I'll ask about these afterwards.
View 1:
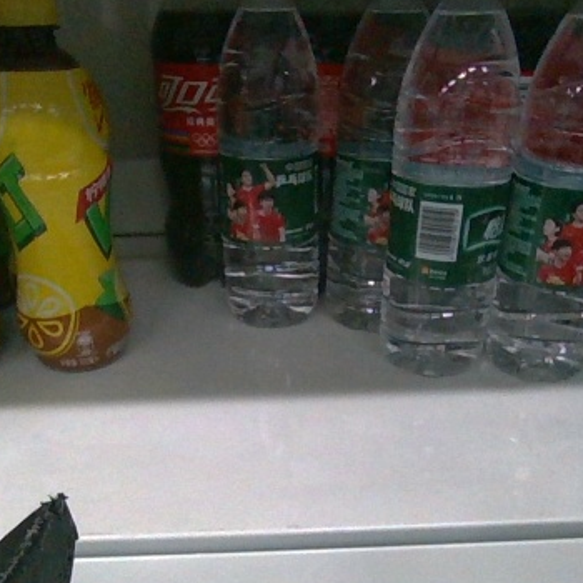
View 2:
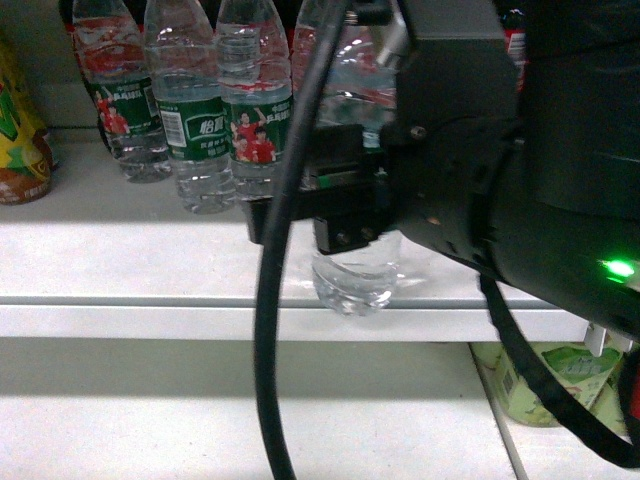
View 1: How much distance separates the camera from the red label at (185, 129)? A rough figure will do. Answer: Roughly 45 centimetres.
